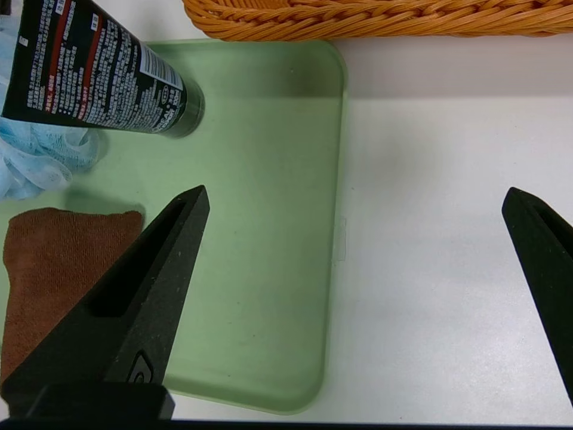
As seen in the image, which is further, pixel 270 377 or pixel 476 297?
pixel 270 377

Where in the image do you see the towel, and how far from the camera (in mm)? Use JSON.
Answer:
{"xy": [55, 262], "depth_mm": 277}

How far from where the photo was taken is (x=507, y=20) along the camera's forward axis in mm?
175

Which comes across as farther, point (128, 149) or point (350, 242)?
point (128, 149)

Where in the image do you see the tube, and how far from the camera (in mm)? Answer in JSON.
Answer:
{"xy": [96, 72], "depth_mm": 227}

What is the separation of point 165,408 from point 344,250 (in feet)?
0.73

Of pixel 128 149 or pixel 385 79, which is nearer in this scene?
pixel 385 79

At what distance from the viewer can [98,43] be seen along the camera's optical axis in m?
0.22

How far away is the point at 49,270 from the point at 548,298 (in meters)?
0.29

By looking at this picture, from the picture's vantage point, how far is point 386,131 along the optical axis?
0.895 feet

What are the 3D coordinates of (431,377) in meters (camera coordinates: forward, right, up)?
(0.254, 0.099, -0.111)

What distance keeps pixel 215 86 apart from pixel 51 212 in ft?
0.49

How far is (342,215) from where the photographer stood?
0.28 meters

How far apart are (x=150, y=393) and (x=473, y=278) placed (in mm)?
238

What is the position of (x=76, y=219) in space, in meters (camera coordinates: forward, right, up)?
(0.292, -0.149, -0.003)

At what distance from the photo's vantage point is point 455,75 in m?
0.26

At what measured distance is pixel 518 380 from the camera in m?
0.24

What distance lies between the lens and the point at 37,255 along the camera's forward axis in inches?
10.88

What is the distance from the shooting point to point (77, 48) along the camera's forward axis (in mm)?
216
